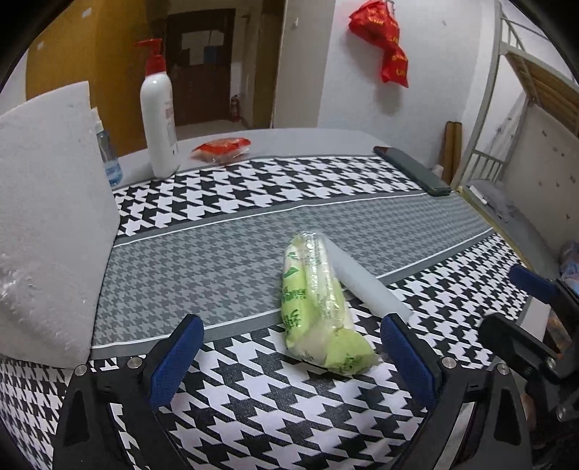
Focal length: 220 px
Operator: How far do you reckon the spot at (125, 307) is from the spot at (246, 123) in cm?
Robot: 327.0
Operator: Quick sanity check: the spot at (458, 334) more than 10 cm out from the camera? Yes or no?
Robot: yes
Operator: The spot at (163, 165) — depth in cm?
Robot: 24.4
Operator: please estimate depth for the spot at (369, 84)
Give it in cm.
Robot: 103.8
Operator: From this vantage point, how far off is the spot at (246, 123) in cm?
Robot: 276.3
Operator: how much further is the spot at (419, 242) than the spot at (125, 307) from the cam
Give it in cm.
Robot: 8.4
